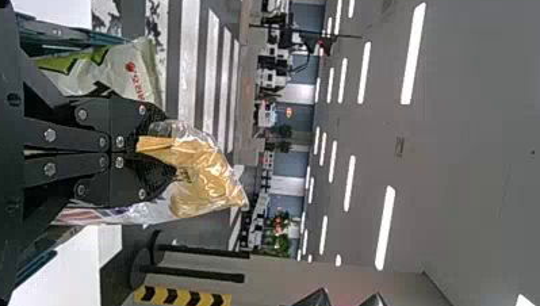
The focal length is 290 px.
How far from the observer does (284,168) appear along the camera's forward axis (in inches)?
507.07

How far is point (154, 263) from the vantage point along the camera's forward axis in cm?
268.6

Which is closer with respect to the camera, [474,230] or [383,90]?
[474,230]

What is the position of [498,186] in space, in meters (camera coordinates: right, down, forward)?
(1.682, 0.245, 2.144)

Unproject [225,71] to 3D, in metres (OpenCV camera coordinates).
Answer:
(-0.769, -1.408, 5.033)

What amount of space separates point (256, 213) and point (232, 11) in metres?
7.437

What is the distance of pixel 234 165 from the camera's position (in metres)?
6.858

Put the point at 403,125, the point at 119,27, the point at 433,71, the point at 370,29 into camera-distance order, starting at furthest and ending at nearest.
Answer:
1. the point at 370,29
2. the point at 403,125
3. the point at 433,71
4. the point at 119,27

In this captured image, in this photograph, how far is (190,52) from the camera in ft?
10.411

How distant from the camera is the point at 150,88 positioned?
32.8cm

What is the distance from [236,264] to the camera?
295.6cm

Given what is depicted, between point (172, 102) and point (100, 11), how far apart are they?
3.991 feet

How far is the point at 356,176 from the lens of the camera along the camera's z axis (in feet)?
19.951

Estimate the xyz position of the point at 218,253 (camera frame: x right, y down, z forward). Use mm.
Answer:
(-479, 939, 2726)

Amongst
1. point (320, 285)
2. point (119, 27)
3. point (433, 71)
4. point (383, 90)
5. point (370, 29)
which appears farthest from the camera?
point (370, 29)

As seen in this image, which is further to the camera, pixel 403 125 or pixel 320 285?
pixel 403 125

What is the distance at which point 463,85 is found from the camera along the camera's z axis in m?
2.689

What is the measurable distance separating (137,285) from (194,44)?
2.481m

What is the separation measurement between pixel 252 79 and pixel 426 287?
6048 mm

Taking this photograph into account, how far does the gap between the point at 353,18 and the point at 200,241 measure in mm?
6743

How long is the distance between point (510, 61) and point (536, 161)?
2.592 ft

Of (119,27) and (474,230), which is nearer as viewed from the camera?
(119,27)

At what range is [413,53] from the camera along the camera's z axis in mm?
3796
